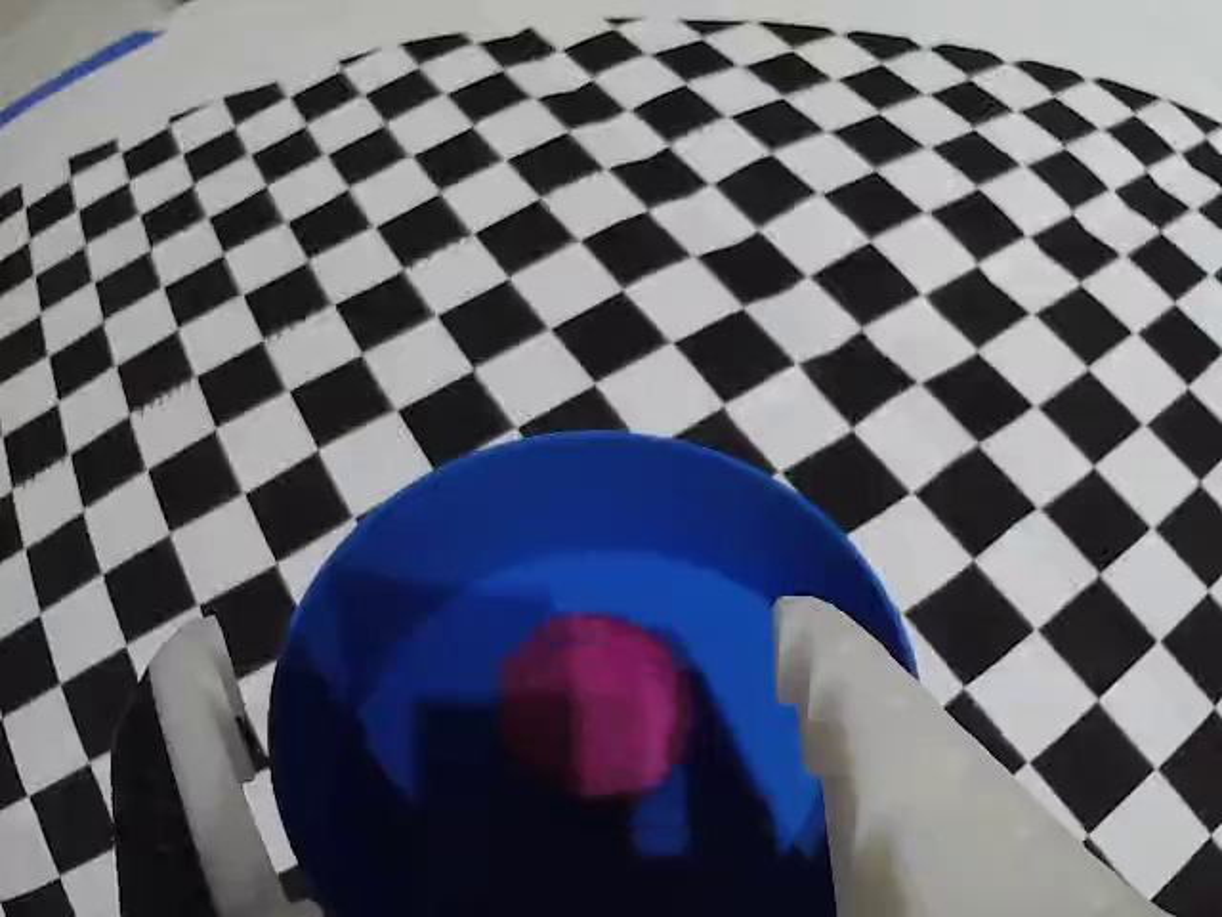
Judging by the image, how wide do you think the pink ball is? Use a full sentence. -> For the pink ball, the width is 0.035 m.
